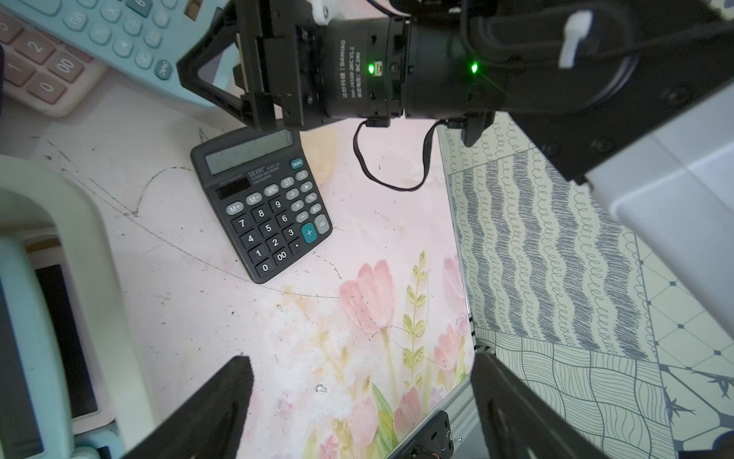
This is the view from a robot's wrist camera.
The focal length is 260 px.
If the camera image is displayed rotated a half-turn, which side, right or left, would the blue calculator @ [138, 35] be on relative to the black calculator @ [253, 171]? -> right
Ranking the objects by how close they appear to the image's bottom edge, closest first, does the black calculator @ [253, 171] rank above the blue calculator @ [138, 35]? -> yes
In an upside-down mirrored copy of this picture, flipped only top to bottom, which half holds the black calculator @ [253, 171]: right or left? -> left
To tow the blue calculator @ [138, 35] further from the centre of the photo, which side of it should the rope be tied to, left or right? -> left
